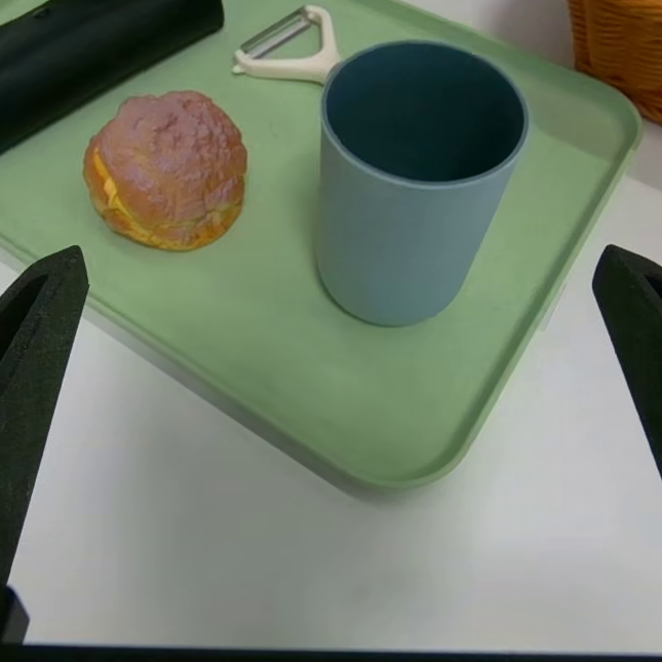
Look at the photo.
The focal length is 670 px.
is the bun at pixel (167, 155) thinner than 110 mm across Yep.
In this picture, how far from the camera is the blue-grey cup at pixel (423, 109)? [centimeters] 26.6 cm.
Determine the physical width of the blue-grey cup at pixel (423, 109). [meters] 0.065 m.
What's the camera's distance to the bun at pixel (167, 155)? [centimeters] 28.6 cm.
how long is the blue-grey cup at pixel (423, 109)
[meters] 0.114 m.
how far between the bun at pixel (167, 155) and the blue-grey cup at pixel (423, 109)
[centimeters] 10.8 cm.
